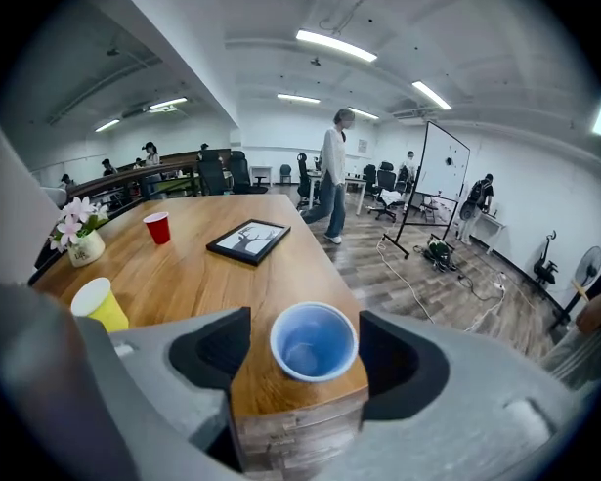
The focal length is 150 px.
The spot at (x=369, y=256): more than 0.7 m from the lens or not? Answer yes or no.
Yes.

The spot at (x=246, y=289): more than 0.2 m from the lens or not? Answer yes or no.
Yes.

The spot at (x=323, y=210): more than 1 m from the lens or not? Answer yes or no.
Yes.

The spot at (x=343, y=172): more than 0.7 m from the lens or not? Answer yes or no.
Yes.

